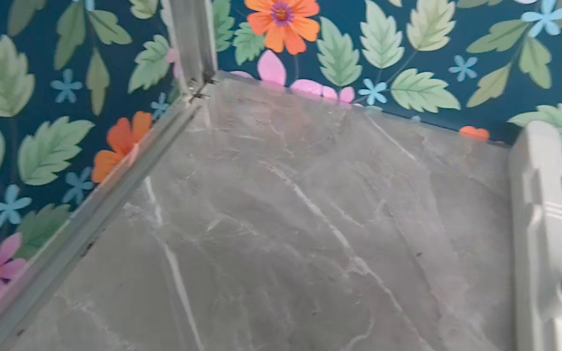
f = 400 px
Give the 3D distance separating pixel [531, 97] and pixel [150, 222].
[A] 0.200 m
[B] 0.763 m
[C] 0.391 m
[D] 0.103 m
-> [C]
Give the depth of pixel [38, 30] relative to the camera.
[A] 0.623 m
[B] 0.182 m
[C] 0.337 m
[D] 0.099 m
-> [C]
Camera distance of pixel [144, 84]?
[A] 0.277 m
[B] 0.445 m
-> [B]
If I'm looking through this camera, how far away is pixel [150, 222]?
[A] 0.352 m
[B] 0.115 m
[C] 0.167 m
[D] 0.243 m
-> [A]
